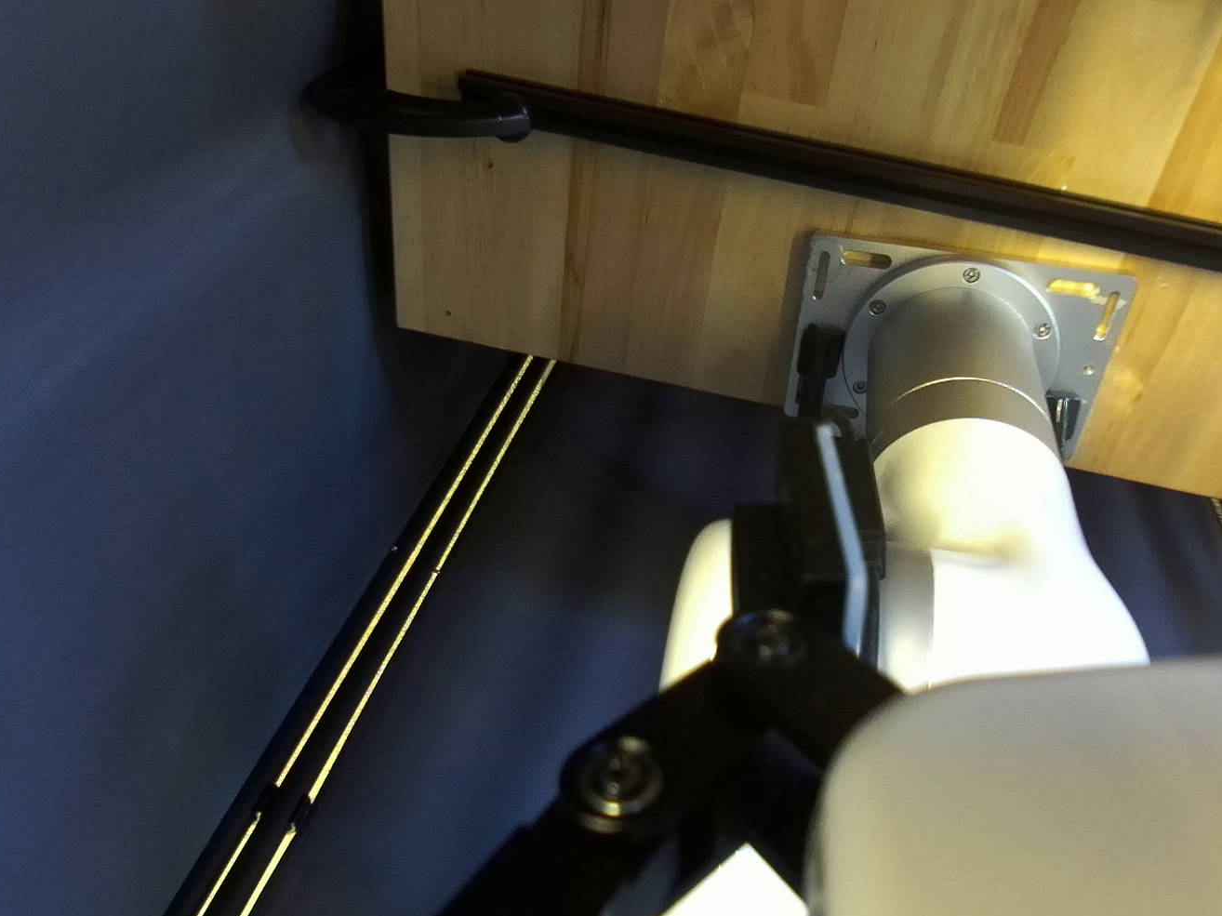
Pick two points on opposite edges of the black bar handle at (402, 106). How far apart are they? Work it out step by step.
True span ≈ 11.9 cm
Edges: (305, 94), (531, 124)
Span in pixels = √((531 - 305)² + (124 - 94)²) = 228 px
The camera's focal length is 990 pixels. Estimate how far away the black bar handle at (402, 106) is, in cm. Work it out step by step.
Depth = focal length × true span / span in pixels = 990 × 11.9 / 228 = 51.7 cm
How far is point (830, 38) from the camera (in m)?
0.503
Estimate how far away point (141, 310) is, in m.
0.427
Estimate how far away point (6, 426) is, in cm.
36.6
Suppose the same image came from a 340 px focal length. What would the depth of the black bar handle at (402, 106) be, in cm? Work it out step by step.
Depth = focal length × true span / span in pixels = 340 × 11.9 / 228 = 17.7 cm
